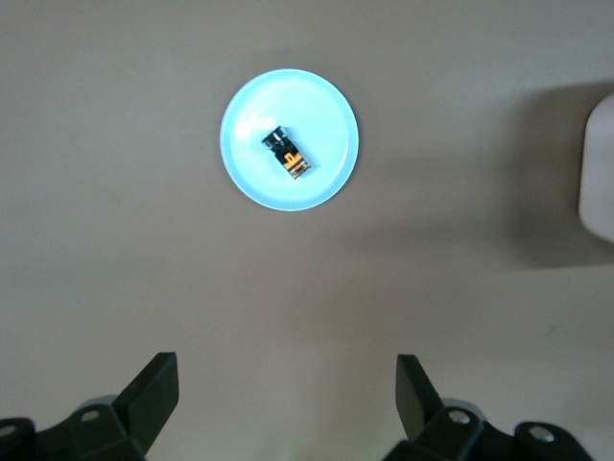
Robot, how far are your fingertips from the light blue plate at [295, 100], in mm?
around 408 millimetres
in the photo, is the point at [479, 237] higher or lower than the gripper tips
higher
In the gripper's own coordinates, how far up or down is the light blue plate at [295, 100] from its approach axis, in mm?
up: 211 millimetres
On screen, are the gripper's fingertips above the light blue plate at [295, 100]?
no
